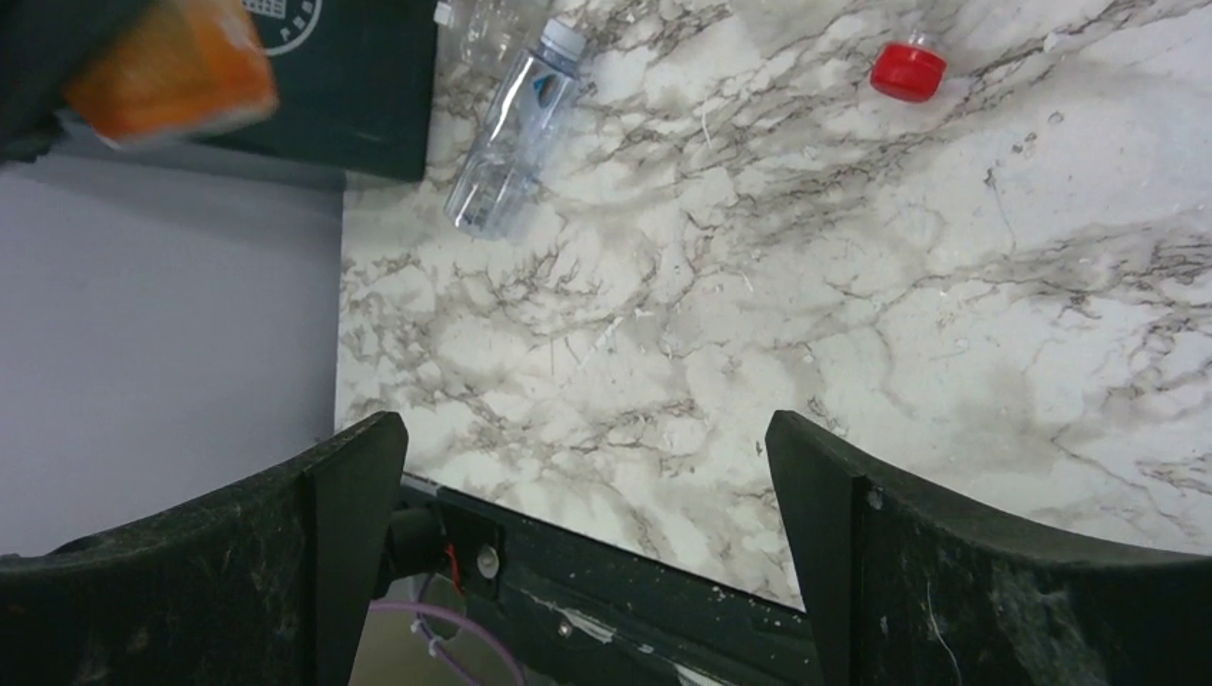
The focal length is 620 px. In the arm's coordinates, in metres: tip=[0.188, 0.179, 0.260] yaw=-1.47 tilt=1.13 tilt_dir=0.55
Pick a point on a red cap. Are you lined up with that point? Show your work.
Red cap: pixel (906, 72)
Where the gripper would land, going straight down: (910, 404)
Error right in the image: about 0.021 m
Error up in the image: about 0.158 m
Image right, in the arm's axes = (cos(yaw), sin(yaw)) = (cos(-1.47), sin(-1.47)) = (0.101, -0.995)
Image up, in the arm's axes = (-sin(yaw), cos(yaw)) = (0.995, 0.101)
Move = error right * image right + error up * image up = 0.021 * (0.101, -0.995) + 0.158 * (0.995, 0.101) = (0.159, -0.005) m
Target = tip + move = (0.188, 0.179) + (0.159, -0.005) = (0.347, 0.174) m
Length of the move = sqrt(0.159^2 + (-0.005)^2) = 0.159 m
Lined up (within 0.02 m)? 0.159 >= 0.02, so no
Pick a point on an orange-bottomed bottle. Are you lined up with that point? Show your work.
Orange-bottomed bottle: pixel (179, 82)
Where the gripper would land, going straight down: (910, 404)
Error right in the image: about -0.130 m
Error up in the image: about 0.112 m
Image right, in the arm's axes = (cos(yaw), sin(yaw)) = (cos(-1.47), sin(-1.47)) = (0.101, -0.995)
Image up, in the arm's axes = (-sin(yaw), cos(yaw)) = (0.995, 0.101)
Move = error right * image right + error up * image up = -0.130 * (0.101, -0.995) + 0.112 * (0.995, 0.101) = (0.098, 0.141) m
Target = tip + move = (0.188, 0.179) + (0.098, 0.141) = (0.286, 0.320) m
Length of the move = sqrt(0.098^2 + 0.141^2) = 0.172 m
Lined up (within 0.02 m)? 0.172 >= 0.02, so no
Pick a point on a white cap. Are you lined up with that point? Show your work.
White cap: pixel (562, 39)
Where the gripper would land, going straight down: (910, 404)
Error right in the image: about -0.217 m
Error up in the image: about 0.271 m
Image right, in the arm's axes = (cos(yaw), sin(yaw)) = (cos(-1.47), sin(-1.47)) = (0.101, -0.995)
Image up, in the arm's axes = (-sin(yaw), cos(yaw)) = (0.995, 0.101)
Move = error right * image right + error up * image up = -0.217 * (0.101, -0.995) + 0.271 * (0.995, 0.101) = (0.248, 0.243) m
Target = tip + move = (0.188, 0.179) + (0.248, 0.243) = (0.436, 0.422) m
Length of the move = sqrt(0.248^2 + 0.243^2) = 0.347 m
Lined up (within 0.02 m)? 0.347 >= 0.02, so no
